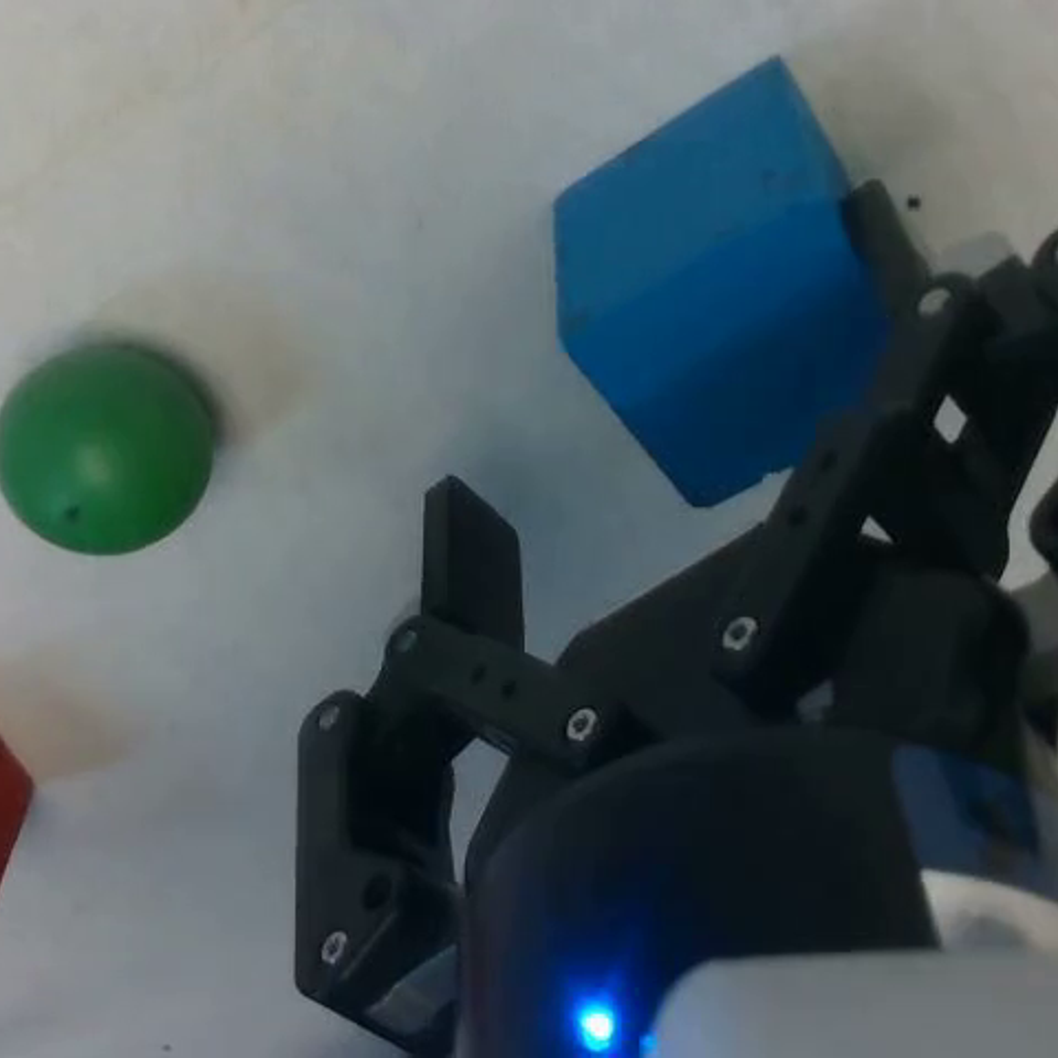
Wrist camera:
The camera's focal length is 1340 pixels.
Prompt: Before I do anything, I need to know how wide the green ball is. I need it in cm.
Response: 4.4 centimetres.

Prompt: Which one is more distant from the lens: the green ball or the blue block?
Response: The green ball.

